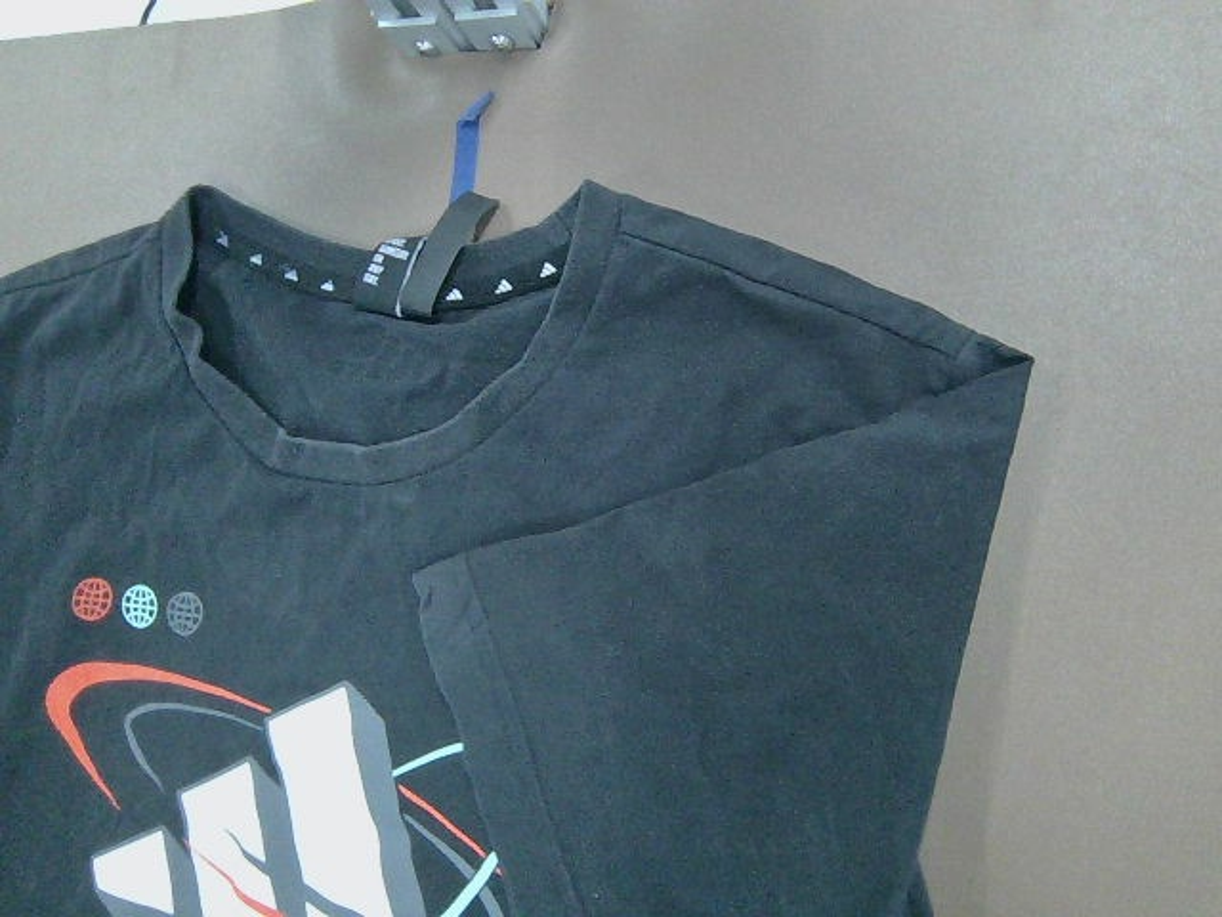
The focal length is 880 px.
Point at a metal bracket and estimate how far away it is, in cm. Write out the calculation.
Position in the image: (434, 37)
Endpoints: (380, 28), (547, 28)
Apparent size = 547 − 380 = 167 px
Physical size ≈ 6.6 cm
Depth = focal length × physical size ÷ apparent size = 880 × 6.6 ÷ 167 = 34.8 cm
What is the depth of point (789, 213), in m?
0.313
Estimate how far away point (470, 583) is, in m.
0.323
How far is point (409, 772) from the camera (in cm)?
32.2
